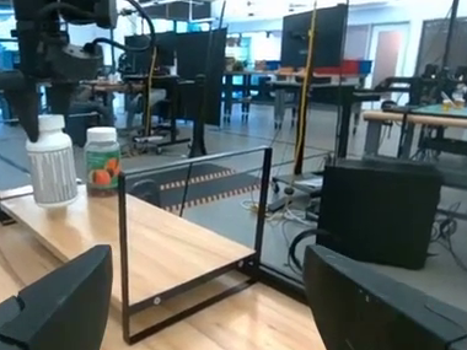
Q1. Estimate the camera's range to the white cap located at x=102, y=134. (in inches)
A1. It's roughly 26.9 in from the lens.

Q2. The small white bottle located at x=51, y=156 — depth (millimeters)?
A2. Its depth is about 567 mm.

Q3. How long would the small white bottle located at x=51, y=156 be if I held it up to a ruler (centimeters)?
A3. Best guess, 13.4 cm.

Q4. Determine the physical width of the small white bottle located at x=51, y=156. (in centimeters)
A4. I'd estimate 6.2 cm.

